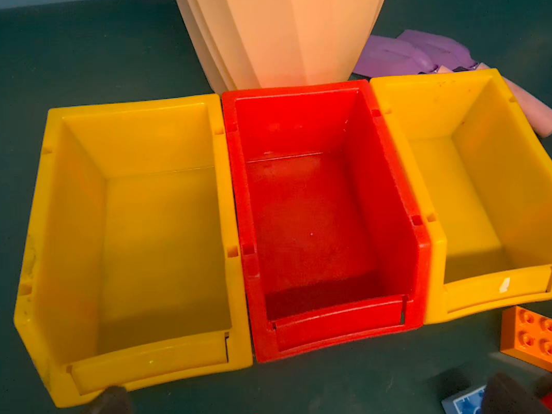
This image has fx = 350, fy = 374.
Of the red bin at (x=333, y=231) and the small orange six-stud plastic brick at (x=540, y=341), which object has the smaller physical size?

small orange six-stud plastic brick

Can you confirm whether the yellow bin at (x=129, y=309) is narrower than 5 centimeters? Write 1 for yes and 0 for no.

0

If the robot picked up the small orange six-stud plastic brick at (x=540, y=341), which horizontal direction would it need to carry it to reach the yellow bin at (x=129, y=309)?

left

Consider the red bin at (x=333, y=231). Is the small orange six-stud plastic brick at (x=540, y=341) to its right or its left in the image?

right

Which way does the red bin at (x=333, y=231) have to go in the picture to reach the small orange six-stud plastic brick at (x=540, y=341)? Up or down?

down

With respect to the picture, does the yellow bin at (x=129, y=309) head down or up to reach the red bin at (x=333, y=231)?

up

